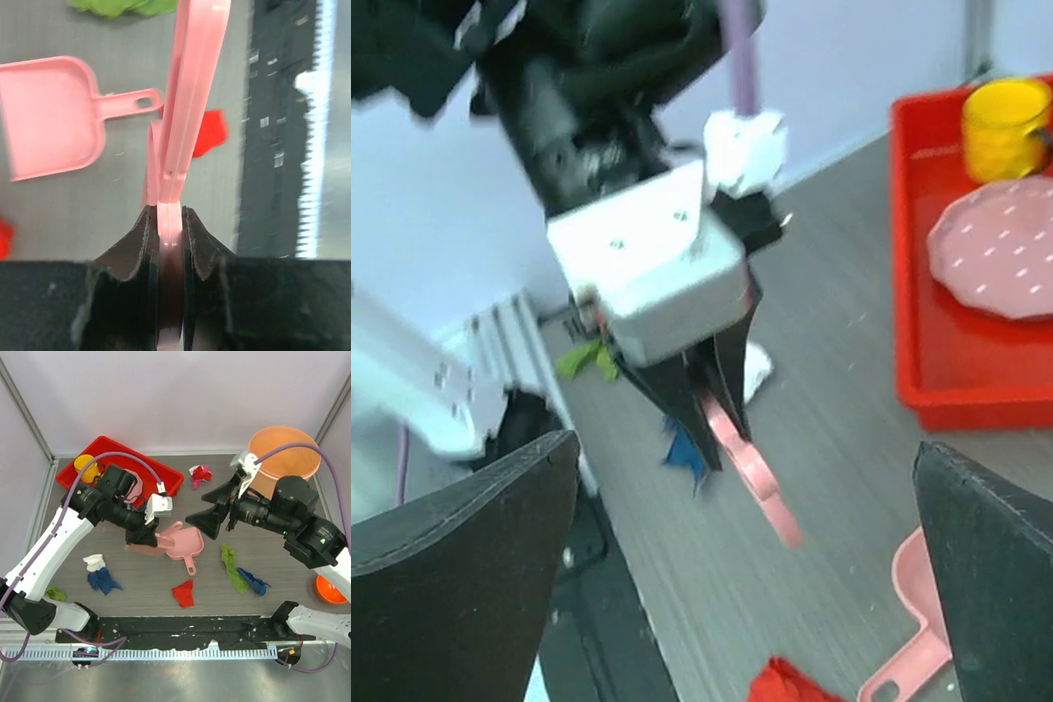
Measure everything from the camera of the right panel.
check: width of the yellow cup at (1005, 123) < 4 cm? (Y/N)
N

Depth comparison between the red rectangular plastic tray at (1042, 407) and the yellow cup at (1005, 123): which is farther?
the yellow cup

